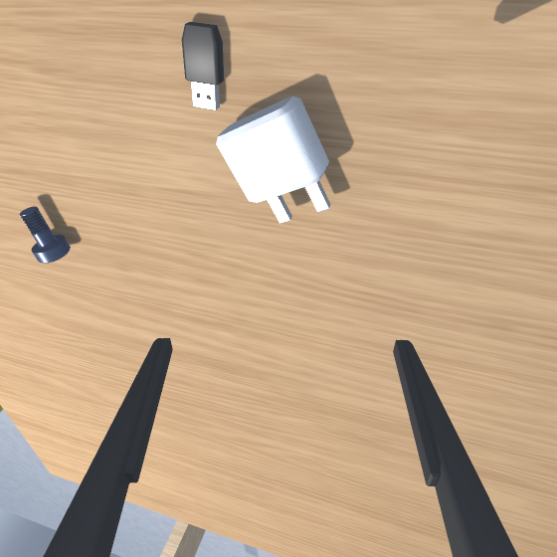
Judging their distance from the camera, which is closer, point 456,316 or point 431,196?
point 431,196

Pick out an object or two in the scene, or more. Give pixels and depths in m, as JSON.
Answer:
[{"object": "charger", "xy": [277, 155], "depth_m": 0.196}, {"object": "bolt", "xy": [44, 237], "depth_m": 0.296}, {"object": "plug", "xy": [203, 63], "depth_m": 0.195}]

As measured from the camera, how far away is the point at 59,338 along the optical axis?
1.328 feet

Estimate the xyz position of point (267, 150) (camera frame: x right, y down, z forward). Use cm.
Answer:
(-0.5, -5.6, 19.6)

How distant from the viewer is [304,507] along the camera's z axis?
462 mm

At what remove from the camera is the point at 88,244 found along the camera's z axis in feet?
1.01

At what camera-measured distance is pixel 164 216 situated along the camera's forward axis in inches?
10.63

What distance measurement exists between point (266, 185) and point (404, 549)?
0.42 m

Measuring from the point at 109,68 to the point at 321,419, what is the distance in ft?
0.91

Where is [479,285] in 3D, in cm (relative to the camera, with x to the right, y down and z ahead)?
(10.4, 0.4, 23.0)

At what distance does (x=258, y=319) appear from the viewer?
0.30 meters

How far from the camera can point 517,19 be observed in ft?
0.52

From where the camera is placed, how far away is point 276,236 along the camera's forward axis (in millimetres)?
252

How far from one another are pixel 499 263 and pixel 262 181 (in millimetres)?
122

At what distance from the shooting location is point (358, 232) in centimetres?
23.3

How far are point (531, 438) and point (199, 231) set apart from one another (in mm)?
249

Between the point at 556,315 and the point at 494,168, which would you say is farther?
the point at 556,315

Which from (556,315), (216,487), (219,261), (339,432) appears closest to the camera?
(556,315)
